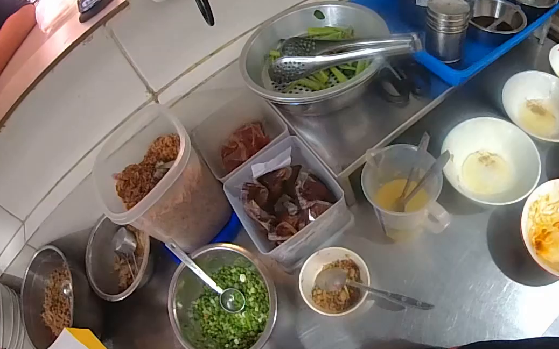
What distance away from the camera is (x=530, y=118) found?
0.458m

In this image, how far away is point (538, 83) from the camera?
1.462ft

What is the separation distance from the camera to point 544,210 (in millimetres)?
375

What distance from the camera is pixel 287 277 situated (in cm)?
49.7

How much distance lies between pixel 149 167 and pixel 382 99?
1.300 feet

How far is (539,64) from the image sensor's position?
1.947ft

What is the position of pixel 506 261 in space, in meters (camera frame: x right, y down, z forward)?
(0.318, 0.135, 0.387)

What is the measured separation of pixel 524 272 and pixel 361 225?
0.260 m

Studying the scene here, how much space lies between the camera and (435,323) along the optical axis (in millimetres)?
385

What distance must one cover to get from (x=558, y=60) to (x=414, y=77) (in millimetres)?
365

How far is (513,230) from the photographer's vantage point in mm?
402

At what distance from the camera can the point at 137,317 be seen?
0.560 m

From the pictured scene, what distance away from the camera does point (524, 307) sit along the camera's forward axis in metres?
0.341

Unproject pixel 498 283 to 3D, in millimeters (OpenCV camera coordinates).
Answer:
(291, 162, 370)

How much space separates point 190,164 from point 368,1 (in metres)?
0.430

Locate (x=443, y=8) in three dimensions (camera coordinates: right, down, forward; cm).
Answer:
(21.6, -23.3, 37.8)
